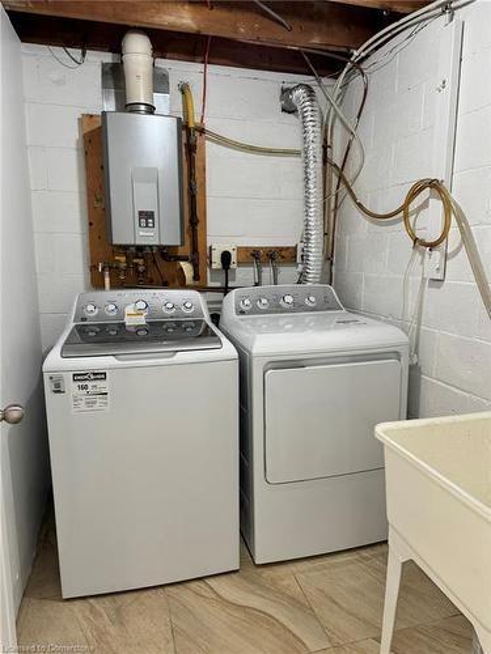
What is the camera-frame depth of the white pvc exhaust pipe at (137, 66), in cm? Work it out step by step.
Opposite edges: (136, 30), (139, 111)
Real size across the line of sight ≈ 35.8 cm
Size in the image = √((139 - 136)² + (111 - 30)²) = 81 px
Focal length ≈ 430 px
Distance = focal length · real size / size in the image = 430 · 35.8 / 81 = 190.0 cm
